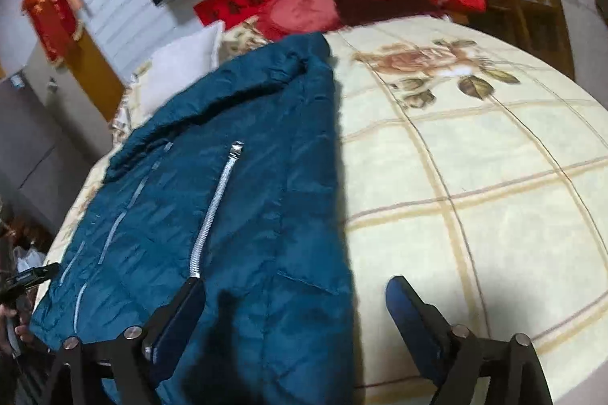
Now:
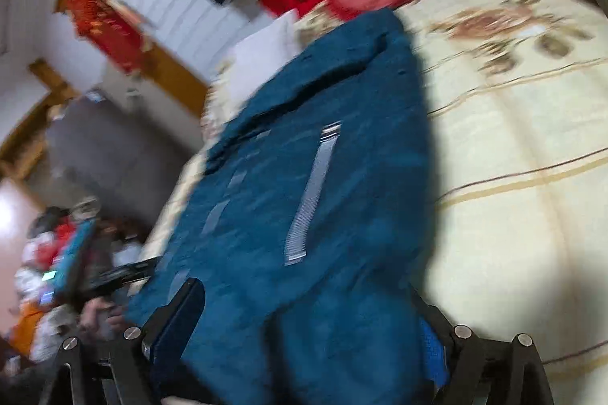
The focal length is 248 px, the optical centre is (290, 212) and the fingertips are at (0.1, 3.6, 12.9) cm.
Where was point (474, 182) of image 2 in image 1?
[378, 208]
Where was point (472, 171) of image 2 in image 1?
[377, 197]
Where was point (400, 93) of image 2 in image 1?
[314, 117]
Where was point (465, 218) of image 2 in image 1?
[367, 241]
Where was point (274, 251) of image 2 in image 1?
[173, 270]
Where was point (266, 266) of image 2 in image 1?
[163, 286]
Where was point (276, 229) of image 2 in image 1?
[176, 247]
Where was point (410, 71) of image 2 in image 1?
[327, 97]
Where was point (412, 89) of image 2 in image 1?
[327, 115]
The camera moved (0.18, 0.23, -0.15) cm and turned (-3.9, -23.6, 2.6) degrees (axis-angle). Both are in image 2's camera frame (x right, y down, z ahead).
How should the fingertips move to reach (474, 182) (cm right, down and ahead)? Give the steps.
Match in image 1: (378, 208)
Lens distortion: too large to triangulate
Depth ≈ 11.9 cm
Right of the camera ≈ 11.2 cm
Down from the camera ≈ -1.8 cm
From the fingertips = (right, down, depth) - fingertips = (11.2, -1.8, 11.9) - (0.1, 3.6, 12.9) = (11.1, -5.4, -1.0) cm
Between the fingers? no
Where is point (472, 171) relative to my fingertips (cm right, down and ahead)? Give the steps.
Match in image 1: (377, 197)
Lens distortion: too large to triangulate
Depth ≈ 12.3 cm
Right of the camera ≈ 11.4 cm
Down from the camera ≈ -2.6 cm
From the fingertips = (right, down, depth) - fingertips = (11.4, -2.6, 12.3) - (0.1, 3.6, 12.9) = (11.3, -6.2, -0.6) cm
Between the fingers? no
